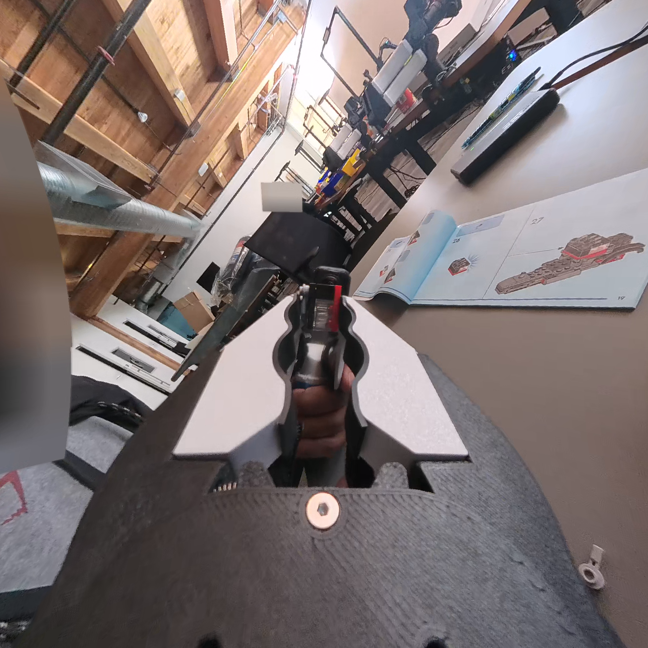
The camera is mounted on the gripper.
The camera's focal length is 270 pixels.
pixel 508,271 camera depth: 24.6 centimetres
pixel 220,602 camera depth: 4.0 centimetres
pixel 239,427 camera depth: 6.9 centimetres
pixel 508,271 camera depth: 24.6 centimetres
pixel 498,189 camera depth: 33.5 centimetres
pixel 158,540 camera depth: 4.6 centimetres
